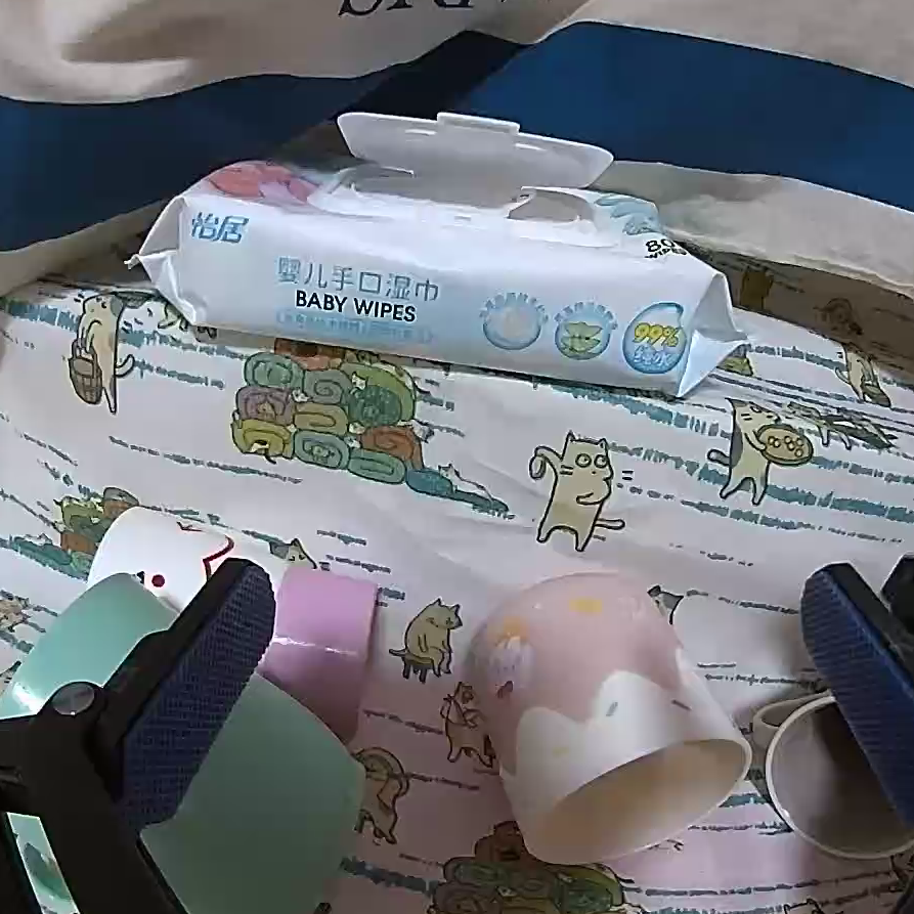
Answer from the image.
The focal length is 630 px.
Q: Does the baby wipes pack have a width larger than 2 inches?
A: Yes
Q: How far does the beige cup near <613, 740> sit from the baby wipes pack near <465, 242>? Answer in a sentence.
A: Between the baby wipes pack near <465, 242> and the beige cup near <613, 740>, the distance is 6.4 inches.
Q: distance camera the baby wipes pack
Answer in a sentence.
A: The distance from the camera to the baby wipes pack comes out to 7.8 inches.
